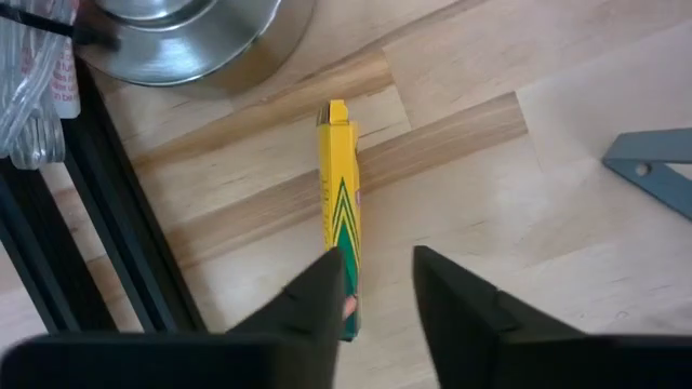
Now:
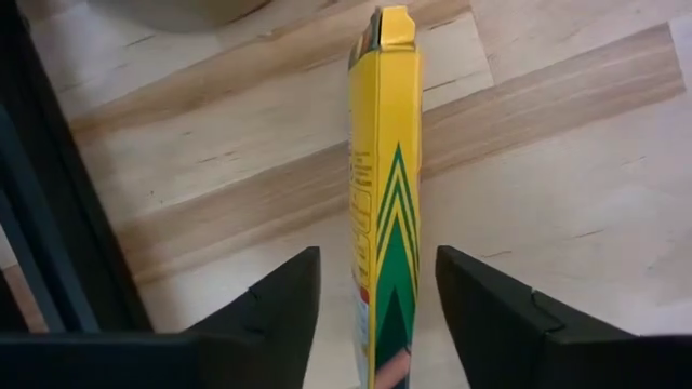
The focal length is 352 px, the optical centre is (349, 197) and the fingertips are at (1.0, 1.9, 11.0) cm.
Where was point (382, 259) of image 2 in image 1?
[337, 242]
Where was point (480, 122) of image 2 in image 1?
[405, 153]
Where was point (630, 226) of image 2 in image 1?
[504, 217]
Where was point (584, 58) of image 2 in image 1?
[467, 112]
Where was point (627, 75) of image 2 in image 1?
[494, 122]
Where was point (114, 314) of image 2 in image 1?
[169, 289]
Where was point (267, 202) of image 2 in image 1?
[268, 209]
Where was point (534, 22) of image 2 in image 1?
[434, 90]
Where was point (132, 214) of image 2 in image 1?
[176, 220]
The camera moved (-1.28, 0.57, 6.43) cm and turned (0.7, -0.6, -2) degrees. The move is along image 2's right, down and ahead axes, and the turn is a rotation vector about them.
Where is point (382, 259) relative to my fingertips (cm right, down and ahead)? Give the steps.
Same point in image 1: (337, 242)
Lens distortion: small
Corrected for the turn = (337, 242) rotated by (-0.7, 0.6, 2) degrees = (339, 246)
Parallax in x = 339 - 382 = -43 px
Pixels from centre = 339 - 349 = -10 px
Depth = (focal length * move right - pixels from centre * move ahead) / parallax = (352 * (-1.28) - (-10) * 6.43) / (-43) = (-450.56 - (-64.3)) / (-43) = -386.26 / (-43) = 9.0 cm
Right of the camera = (x - centre x) * depth / focal length = (382 - 349) * 9.0 / 352 = 0.8 cm
Down from the camera = (y - centre y) * depth / focal length = (259 - 197) * 9.0 / 352 = 1.6 cm
From the fingertips = (right, down, depth) - fingertips = (0.8, 1.6, 9.0) - (1.0, 1.9, 11.0) = (-0.2, -0.3, -2.0) cm
Is that point where the fingertips would close? yes
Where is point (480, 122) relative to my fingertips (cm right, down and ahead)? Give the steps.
Same point in image 1: (405, 153)
Lens distortion: small
Corrected for the turn = (405, 153) rotated by (-0.7, 0.6, 2) degrees = (410, 159)
Parallax in x = 410 - 480 = -70 px
Pixels from centre = 410 - 349 = 61 px
Depth = (focal length * move right - pixels from centre * move ahead) / parallax = (352 * (-1.28) - 61 * 6.43) / (-70) = (-450.56 - 392.23) / (-70) = -842.79 / (-70) = 12.0 cm
Right of the camera = (x - centre x) * depth / focal length = (480 - 349) * 12.0 / 352 = 4.5 cm
Down from the camera = (y - centre y) * depth / focal length = (122 - 197) * 12.0 / 352 = -2.6 cm
From the fingertips = (right, down, depth) - fingertips = (4.5, -2.6, 12.0) - (1.0, 1.9, 11.0) = (3.5, -4.5, 1.0) cm
Is that point where the fingertips would close? no
